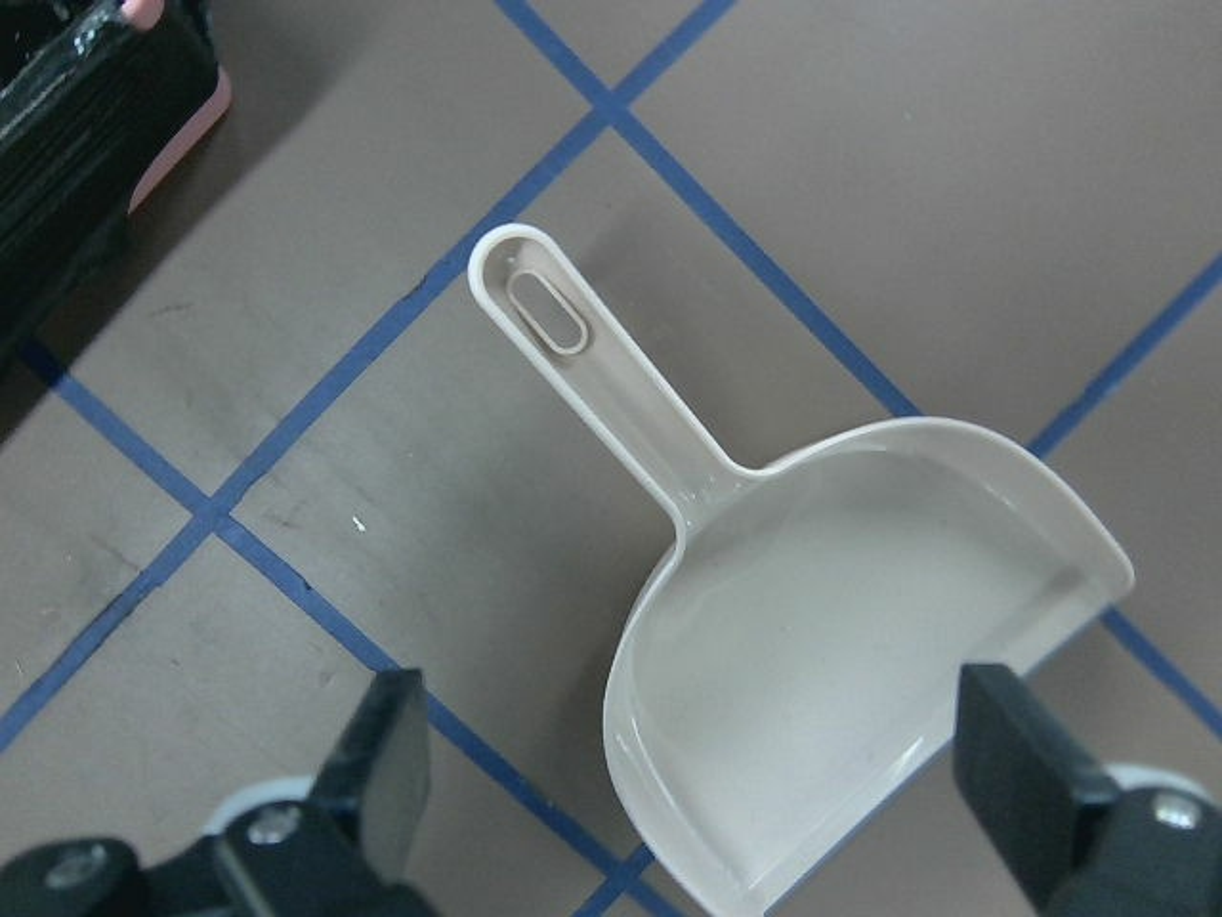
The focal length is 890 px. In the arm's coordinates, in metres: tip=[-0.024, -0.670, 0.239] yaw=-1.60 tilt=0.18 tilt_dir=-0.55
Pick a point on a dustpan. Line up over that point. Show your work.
Dustpan: pixel (841, 652)
Where the gripper would land: (619, 519)
Error right in the image ≈ 0.096 m
Error up in the image ≈ -0.060 m
Image right, in the arm's axes = (cos(yaw), sin(yaw)) = (cos(-1.60), sin(-1.60)) = (-0.029, -1.000)
Image up, in the arm's axes = (-sin(yaw), cos(yaw)) = (1.000, -0.029)
Move = error right × image right + error up × image up = 0.096 × (-0.029, -1.000) + (-0.060) × (1.000, -0.029) = (-0.063, -0.094) m
Target = tip + move = (-0.024, -0.670) + (-0.063, -0.094) = (-0.087, -0.764) m
Length of the move = √((-0.063)² + (-0.094)²) = 0.113 m
Lined up already (within 0.02 m)? 0.113 ≥ 0.02, so no
